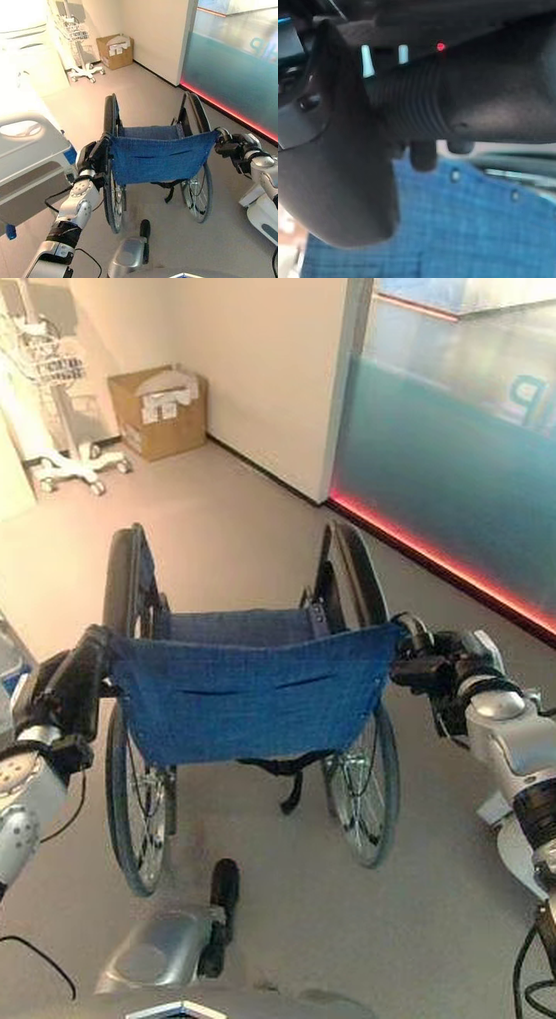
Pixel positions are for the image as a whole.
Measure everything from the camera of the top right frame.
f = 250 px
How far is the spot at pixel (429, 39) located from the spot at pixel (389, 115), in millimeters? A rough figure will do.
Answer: 25 mm
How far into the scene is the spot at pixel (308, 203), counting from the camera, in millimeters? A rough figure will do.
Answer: 66 mm
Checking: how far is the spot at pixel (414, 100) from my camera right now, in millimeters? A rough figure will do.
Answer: 70 mm
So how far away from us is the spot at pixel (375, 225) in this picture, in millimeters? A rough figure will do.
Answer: 78 mm
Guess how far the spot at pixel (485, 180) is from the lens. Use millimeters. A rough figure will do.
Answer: 260 mm
